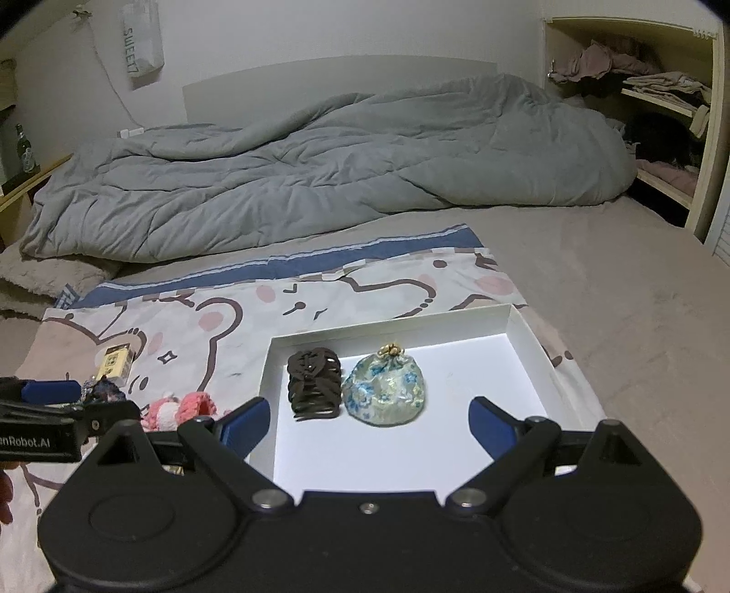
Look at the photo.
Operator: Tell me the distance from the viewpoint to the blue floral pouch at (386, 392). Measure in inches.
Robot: 13.9 inches
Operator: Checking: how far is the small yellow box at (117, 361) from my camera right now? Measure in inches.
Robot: 16.3 inches
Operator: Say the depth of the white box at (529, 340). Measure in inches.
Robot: 14.6 inches
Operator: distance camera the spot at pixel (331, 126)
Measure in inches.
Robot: 34.6 inches
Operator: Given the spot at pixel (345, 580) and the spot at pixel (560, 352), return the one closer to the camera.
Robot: the spot at pixel (345, 580)
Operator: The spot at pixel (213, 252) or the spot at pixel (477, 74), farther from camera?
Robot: the spot at pixel (477, 74)
